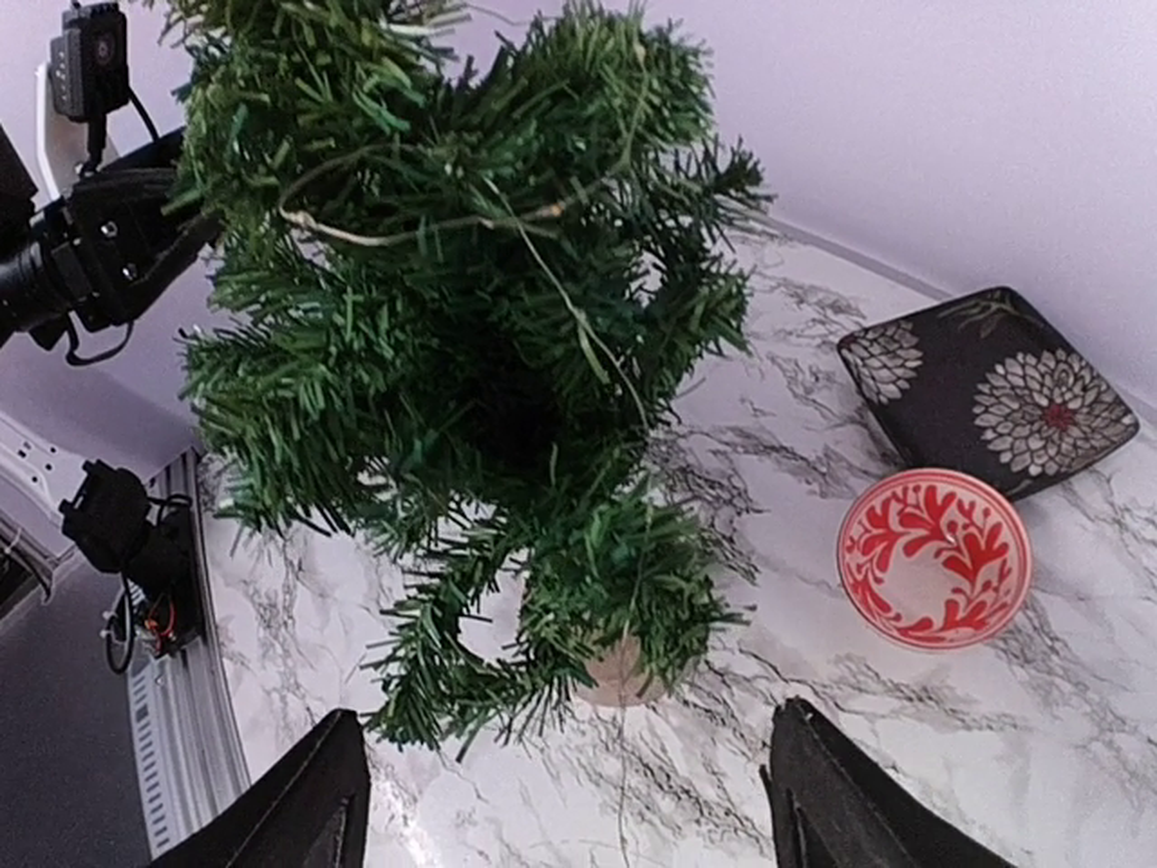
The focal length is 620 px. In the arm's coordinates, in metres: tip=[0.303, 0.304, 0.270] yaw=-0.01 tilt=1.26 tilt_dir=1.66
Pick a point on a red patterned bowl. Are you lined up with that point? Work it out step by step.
Red patterned bowl: pixel (933, 547)
Going straight down, the gripper lands at: (708, 862)
Error right in the image ≈ 0.165 m
Error up in the image ≈ 0.155 m
Image right, in the arm's axes = (cos(yaw), sin(yaw)) = (cos(-0.01), sin(-0.01)) = (1.000, -0.010)
Image up, in the arm's axes = (-sin(yaw), cos(yaw)) = (0.010, 1.000)
Move = error right × image right + error up × image up = 0.165 × (1.000, -0.010) + 0.155 × (0.010, 1.000) = (0.167, 0.153) m
New position = tip + move = (0.303, 0.304) + (0.167, 0.153) = (0.470, 0.457) m
Length of the move = √(0.167² + 0.153²) = 0.226 m
Lined up (within 0.02 m)? 0.226 ≥ 0.02, so no
